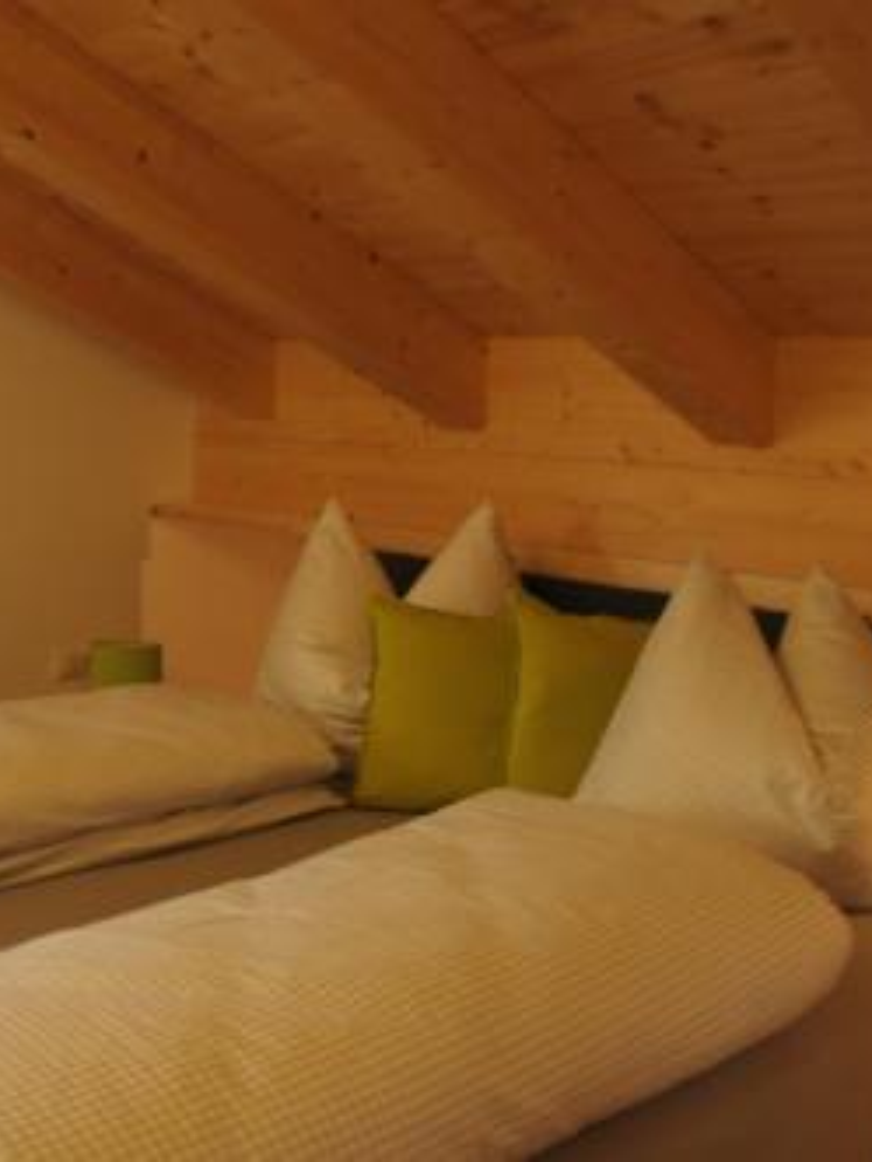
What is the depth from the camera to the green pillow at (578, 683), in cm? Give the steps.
Edge pixels: (586, 614), (545, 794)
Real size across the line of sight ≈ 31.9 cm
Apparent size = √((586 − 545)² + (794 − 614)²) = 185 px
Focal length ≈ 1290 px
Distance from the camera = focal length × real size / apparent size = 1290 × 31.9 / 185 = 222.4 cm
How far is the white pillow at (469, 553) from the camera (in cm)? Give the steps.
Edge pixels: (494, 507), (416, 605)
Real size across the line of sight ≈ 25.3 cm
Apparent size = √((494 − 416)² + (605 − 507)²) = 125 px
Distance from the camera = focal length × real size / apparent size = 1290 × 25.3 / 125 = 261.1 cm
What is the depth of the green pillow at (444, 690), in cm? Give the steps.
Edge pixels: (402, 599), (402, 810)
Real size across the line of sight ≈ 38.0 cm
Apparent size = 810 − 599 = 211 px
Distance from the camera = focal length × real size / apparent size = 1290 × 38.0 / 211 = 232.3 cm
